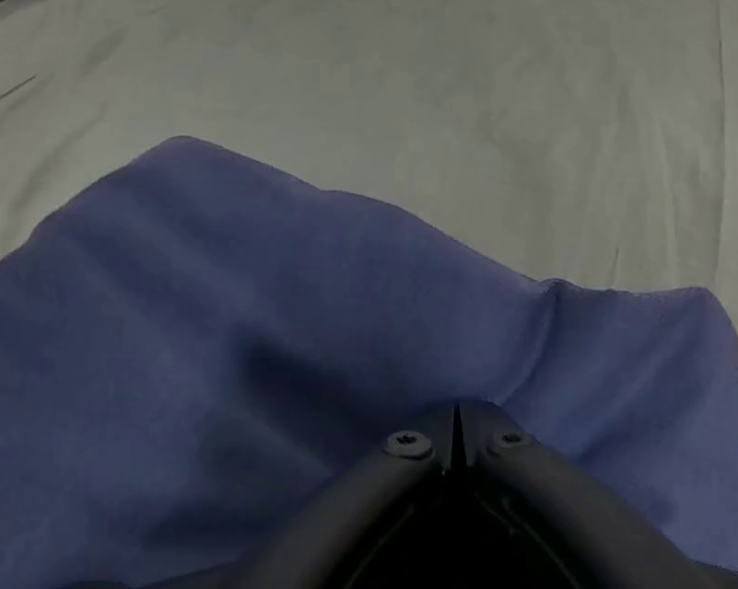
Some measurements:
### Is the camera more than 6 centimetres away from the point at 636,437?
yes

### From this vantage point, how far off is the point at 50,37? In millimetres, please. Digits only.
436

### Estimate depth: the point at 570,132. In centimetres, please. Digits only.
22.9

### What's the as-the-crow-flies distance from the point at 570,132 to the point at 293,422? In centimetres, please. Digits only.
18.8

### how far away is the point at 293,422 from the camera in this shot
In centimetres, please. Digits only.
12.7

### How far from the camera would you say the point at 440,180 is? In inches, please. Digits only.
8.3

